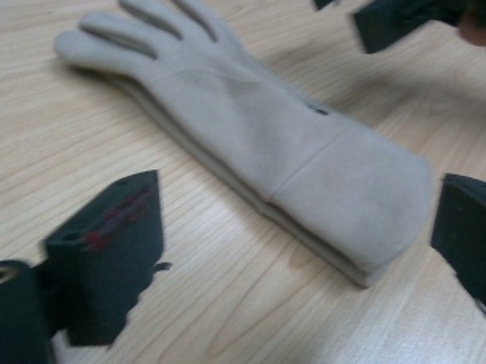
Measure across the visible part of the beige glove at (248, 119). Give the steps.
True size ≈ 6.6 cm
Opposite edges: (211, 170), (277, 81)
Apparent size = √((277 − 211)² + (170 − 81)²) = 111 px
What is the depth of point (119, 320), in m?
0.070
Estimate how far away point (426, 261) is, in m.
0.164
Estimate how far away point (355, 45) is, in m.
0.334
